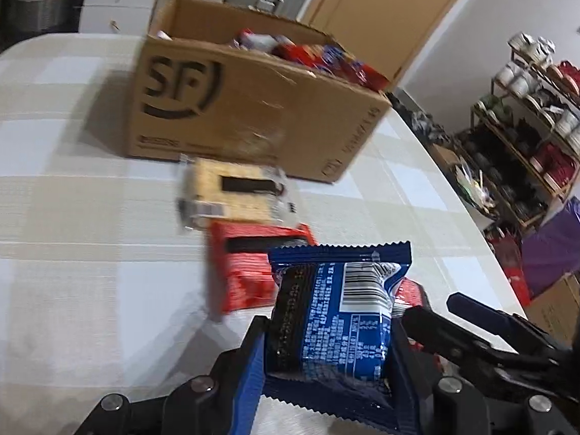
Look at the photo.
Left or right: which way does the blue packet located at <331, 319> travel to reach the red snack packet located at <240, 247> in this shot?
Left.
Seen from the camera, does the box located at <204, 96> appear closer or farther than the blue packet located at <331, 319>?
Farther.
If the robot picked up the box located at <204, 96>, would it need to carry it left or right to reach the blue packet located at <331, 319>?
Right.
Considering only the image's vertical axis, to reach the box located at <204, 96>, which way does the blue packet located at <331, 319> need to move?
Up.
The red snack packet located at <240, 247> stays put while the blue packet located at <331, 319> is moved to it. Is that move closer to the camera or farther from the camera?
Farther.
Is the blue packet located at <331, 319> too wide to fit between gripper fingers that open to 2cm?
Yes.
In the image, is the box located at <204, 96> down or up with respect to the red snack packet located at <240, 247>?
Up.
